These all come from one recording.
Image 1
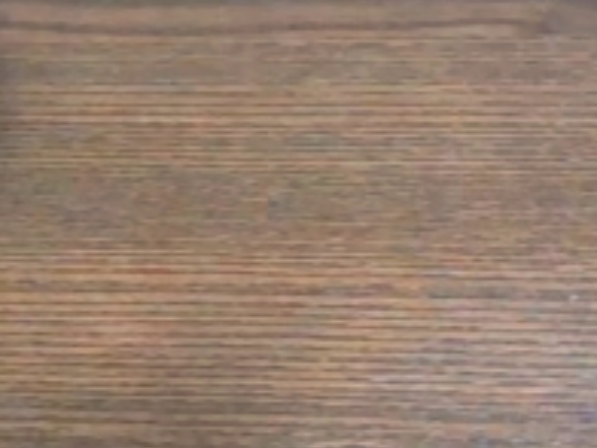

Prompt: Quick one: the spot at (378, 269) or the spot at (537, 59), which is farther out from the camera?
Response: The spot at (537, 59) is deeper.

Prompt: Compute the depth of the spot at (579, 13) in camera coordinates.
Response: It's roughly 25.6 cm from the lens.

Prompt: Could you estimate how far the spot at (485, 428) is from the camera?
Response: Depth: 19.4 cm.

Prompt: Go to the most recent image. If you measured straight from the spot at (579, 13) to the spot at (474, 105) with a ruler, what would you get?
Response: Straight line: 4.1 cm.

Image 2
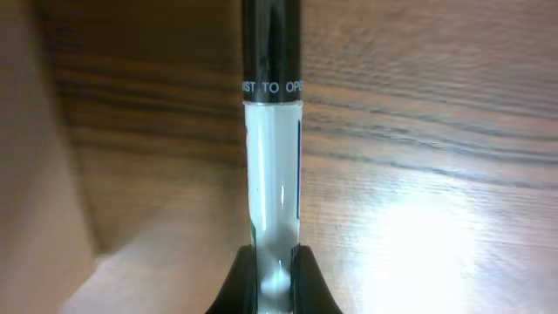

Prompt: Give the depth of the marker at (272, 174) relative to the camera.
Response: Looks like 7.8 cm.

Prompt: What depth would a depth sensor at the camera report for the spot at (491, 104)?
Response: Roughly 10.5 cm from the viewpoint.

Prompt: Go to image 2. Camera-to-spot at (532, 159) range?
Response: Roughly 11.1 cm from the viewpoint.

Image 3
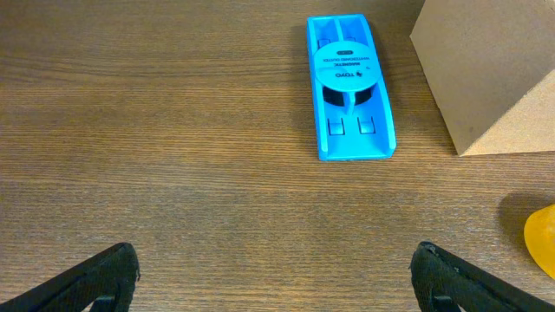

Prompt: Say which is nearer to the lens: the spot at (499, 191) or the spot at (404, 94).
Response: That's the spot at (499, 191).

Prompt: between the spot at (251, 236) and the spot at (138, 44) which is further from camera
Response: Probably the spot at (138, 44).

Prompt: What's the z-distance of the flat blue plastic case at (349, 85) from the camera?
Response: Roughly 20.5 cm.

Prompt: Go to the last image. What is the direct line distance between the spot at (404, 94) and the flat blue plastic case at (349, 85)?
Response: About 6.0 cm, straight-line.

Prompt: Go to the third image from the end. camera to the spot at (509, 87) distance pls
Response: Depth: 24.2 cm.

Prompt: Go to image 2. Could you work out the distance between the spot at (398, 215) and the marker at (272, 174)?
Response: I get 7.4 cm.

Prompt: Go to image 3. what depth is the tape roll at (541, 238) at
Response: Its depth is about 16.1 cm.

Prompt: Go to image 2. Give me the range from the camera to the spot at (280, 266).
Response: Roughly 8.5 cm.

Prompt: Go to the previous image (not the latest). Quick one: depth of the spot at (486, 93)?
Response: Looks like 10.3 cm.

